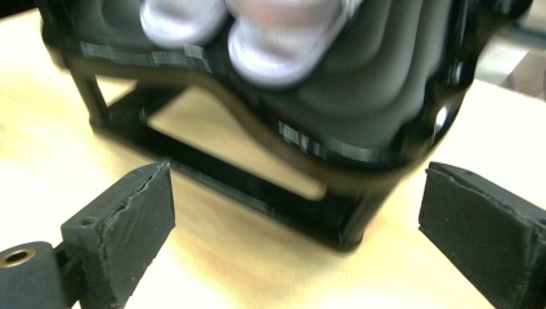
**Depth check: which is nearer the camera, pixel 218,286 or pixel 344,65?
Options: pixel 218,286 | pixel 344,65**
pixel 344,65

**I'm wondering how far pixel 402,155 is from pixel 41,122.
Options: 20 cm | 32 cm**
32 cm

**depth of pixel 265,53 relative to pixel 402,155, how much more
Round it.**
3 cm

